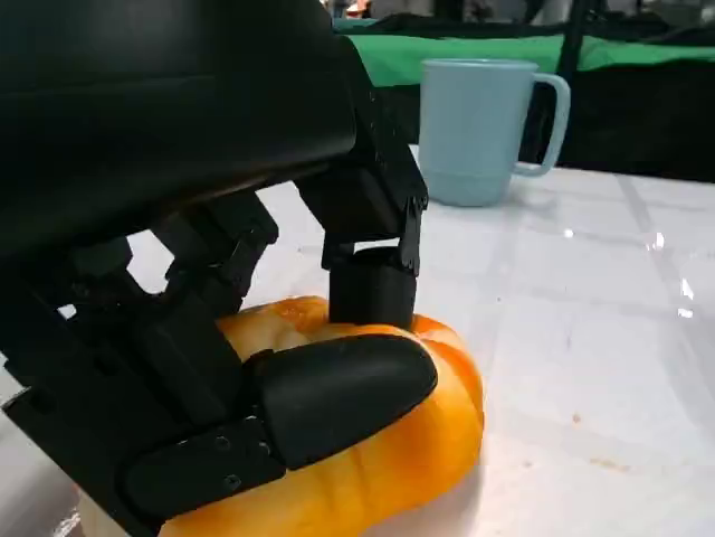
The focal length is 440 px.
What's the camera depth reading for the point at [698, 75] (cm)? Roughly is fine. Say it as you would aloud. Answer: Fifty-nine centimetres.
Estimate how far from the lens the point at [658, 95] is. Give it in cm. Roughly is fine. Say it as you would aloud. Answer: Sixty-one centimetres.
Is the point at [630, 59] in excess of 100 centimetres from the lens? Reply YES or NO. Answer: NO.
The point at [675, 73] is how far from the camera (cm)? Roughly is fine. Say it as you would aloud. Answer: Sixty centimetres.
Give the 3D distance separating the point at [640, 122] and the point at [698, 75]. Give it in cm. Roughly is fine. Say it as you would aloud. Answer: Eight centimetres.
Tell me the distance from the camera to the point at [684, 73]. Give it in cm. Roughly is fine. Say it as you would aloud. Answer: Fifty-nine centimetres.
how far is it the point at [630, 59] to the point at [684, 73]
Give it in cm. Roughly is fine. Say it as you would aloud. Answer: Seven centimetres.
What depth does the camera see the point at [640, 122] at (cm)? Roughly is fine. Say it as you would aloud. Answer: Sixty-three centimetres.
